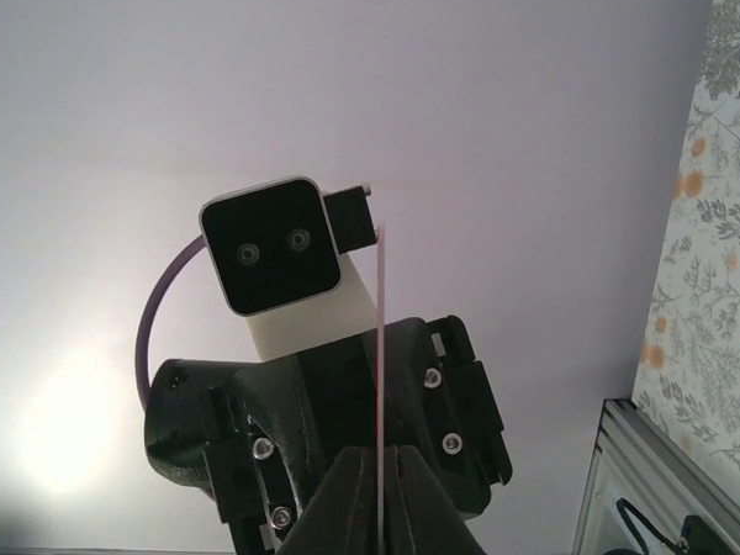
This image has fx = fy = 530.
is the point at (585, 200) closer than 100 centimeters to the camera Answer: Yes.
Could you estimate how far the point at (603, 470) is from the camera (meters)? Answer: 0.731
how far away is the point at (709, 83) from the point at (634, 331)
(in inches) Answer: 12.6
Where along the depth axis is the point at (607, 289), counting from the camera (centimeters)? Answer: 68.9
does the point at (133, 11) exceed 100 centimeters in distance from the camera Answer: No.
